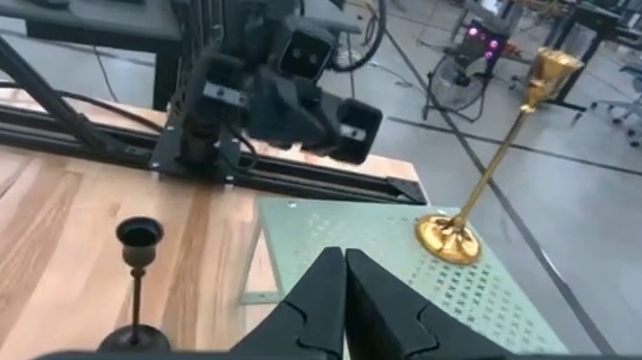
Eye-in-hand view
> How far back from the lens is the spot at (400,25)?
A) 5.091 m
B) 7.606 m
A
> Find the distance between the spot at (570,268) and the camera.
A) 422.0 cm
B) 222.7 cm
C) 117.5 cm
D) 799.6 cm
B
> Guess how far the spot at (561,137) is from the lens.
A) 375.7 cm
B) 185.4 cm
A
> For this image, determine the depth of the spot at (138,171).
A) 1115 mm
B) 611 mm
B
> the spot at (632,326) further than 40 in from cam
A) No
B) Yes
B
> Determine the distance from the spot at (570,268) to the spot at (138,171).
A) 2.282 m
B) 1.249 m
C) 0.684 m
A
